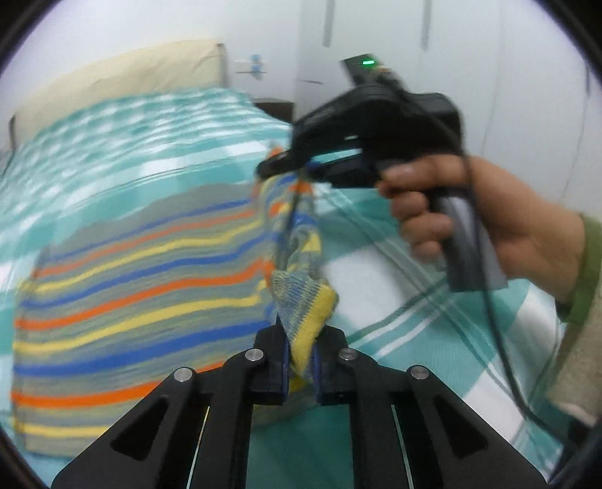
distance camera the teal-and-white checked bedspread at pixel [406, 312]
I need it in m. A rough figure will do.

around 0.18 m

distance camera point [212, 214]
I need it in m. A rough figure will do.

around 0.24 m

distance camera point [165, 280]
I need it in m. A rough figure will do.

around 0.17 m

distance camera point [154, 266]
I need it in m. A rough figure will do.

around 0.18 m

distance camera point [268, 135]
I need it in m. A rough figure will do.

around 0.50 m

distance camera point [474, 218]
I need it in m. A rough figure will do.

around 0.11 m

